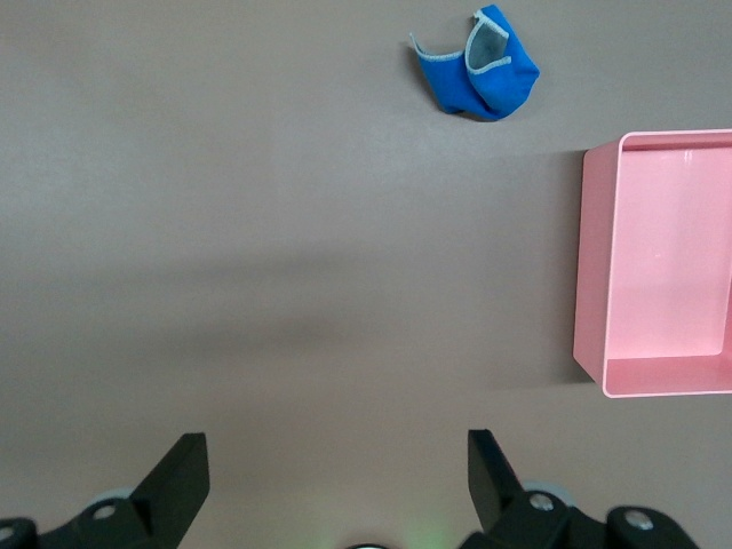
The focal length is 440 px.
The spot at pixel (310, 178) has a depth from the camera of 59.8 cm.
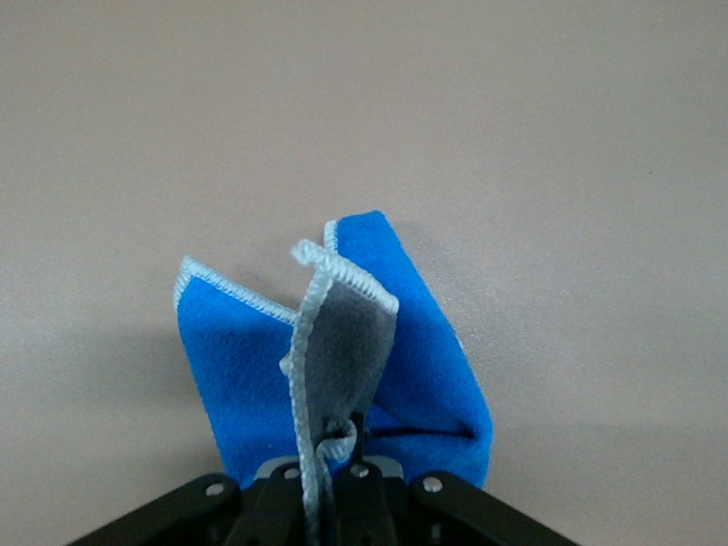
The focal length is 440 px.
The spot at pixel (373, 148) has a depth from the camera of 20.9 cm.
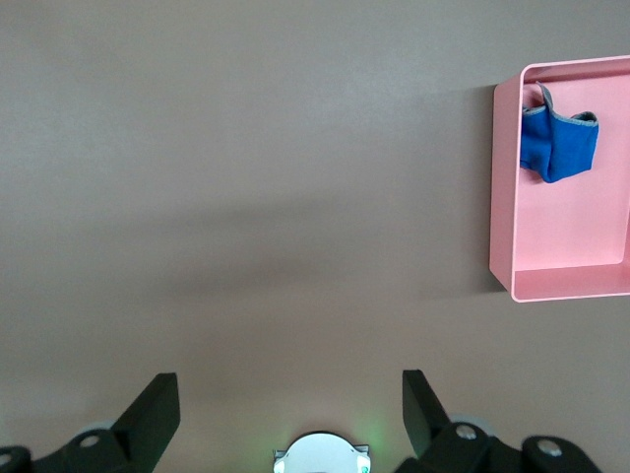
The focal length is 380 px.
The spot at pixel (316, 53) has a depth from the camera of 56.8 cm.
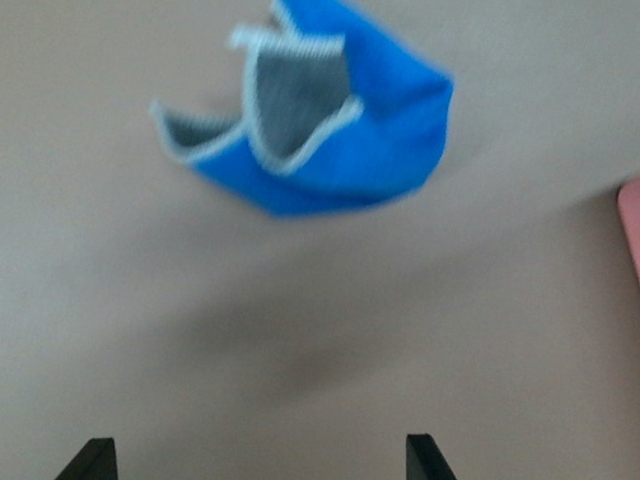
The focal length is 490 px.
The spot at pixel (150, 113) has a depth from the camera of 30.7 cm.
